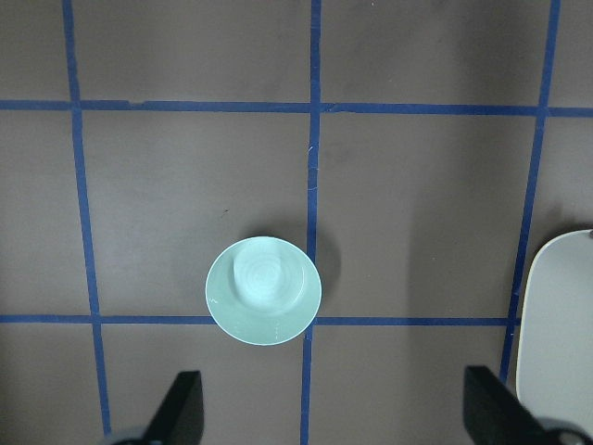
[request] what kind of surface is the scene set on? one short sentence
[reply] It's a flat grey-brown surface, like a tabletop.
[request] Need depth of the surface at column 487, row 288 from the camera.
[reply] About 49.1 centimetres from the camera.
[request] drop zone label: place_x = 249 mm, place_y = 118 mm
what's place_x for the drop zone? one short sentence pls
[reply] place_x is 249 mm.
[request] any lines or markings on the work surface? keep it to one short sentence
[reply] Yes, blue lines cross it to form a grid.
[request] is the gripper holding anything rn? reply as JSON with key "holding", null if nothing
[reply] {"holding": null}
